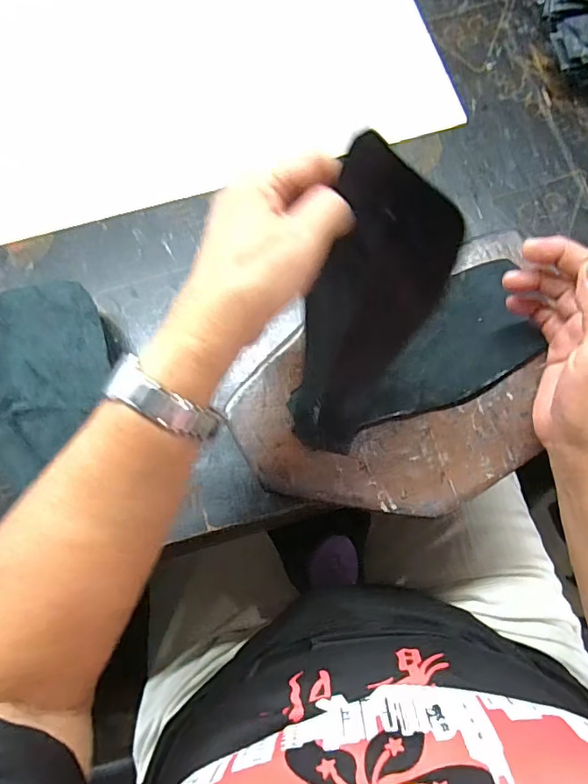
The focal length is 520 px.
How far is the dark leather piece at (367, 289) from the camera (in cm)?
32.7
